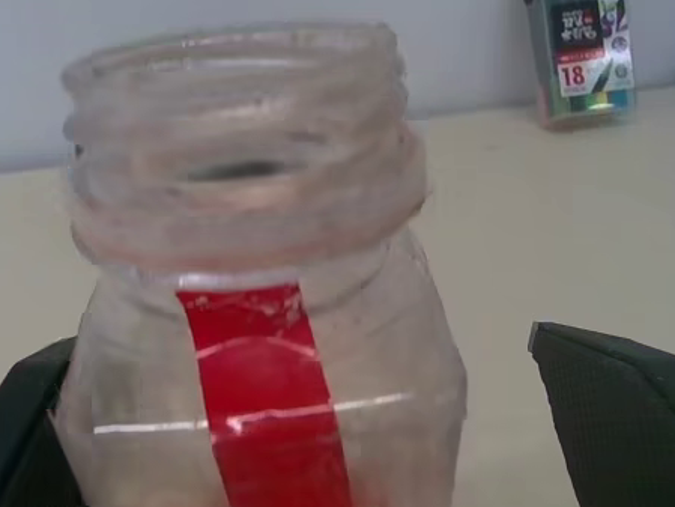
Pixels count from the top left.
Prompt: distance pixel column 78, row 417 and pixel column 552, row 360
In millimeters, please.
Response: That's roughly 72 mm.

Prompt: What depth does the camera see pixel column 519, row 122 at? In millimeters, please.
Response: Pixel column 519, row 122 sits about 550 mm away.

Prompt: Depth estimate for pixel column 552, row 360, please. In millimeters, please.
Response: Its depth is about 98 mm.

